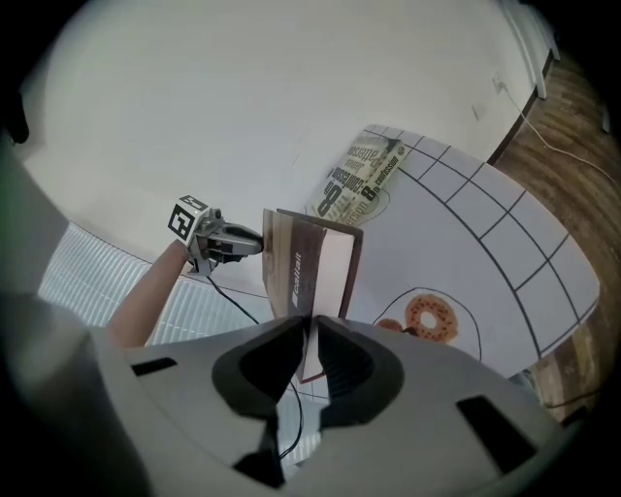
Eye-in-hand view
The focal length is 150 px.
Operator: From where the camera stands, is the doughnut drawing near (427, 318) or the spot at (245, 273) closer?
Robot: the doughnut drawing near (427, 318)
Operator: Give me the depth of the spot at (196, 149).
Robot: approximately 377mm
Operator: Can you tell how far the spot at (235, 190) is from the camera?
Robot: approximately 513mm
Operator: Which one is more in the foreground, the spot at (331, 216) or the spot at (265, 342)?
Robot: the spot at (265, 342)
Operator: How far does the spot at (235, 353) lie from the point of view of this shot?
Robot: approximately 51mm
Operator: Would you say the spot at (296, 200) lies more than 300mm from where the camera is? Return a boolean.
Robot: true
Operator: Find the distance between the spot at (245, 273) and the doughnut drawing near (427, 318).
Robot: approximately 526mm
